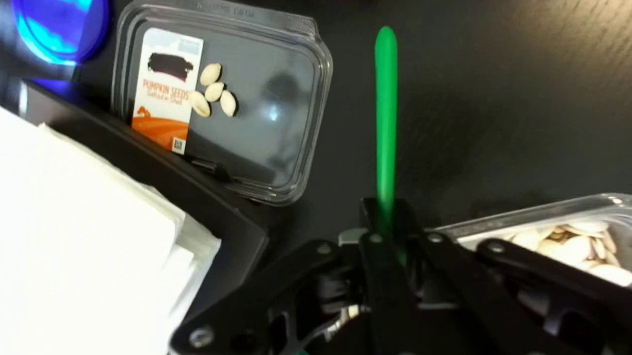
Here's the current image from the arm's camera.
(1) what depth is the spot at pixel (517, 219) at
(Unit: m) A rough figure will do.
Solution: Close to 0.22m.
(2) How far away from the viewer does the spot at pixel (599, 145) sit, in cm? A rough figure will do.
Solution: Estimated at 23cm.
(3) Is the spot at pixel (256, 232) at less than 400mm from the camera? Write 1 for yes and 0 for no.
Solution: 1
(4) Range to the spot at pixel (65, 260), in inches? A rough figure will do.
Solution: About 9in.
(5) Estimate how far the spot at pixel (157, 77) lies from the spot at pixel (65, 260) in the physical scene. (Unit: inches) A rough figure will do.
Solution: ~6in
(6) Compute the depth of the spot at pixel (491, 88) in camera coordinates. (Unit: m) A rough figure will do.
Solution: It's about 0.24m away.
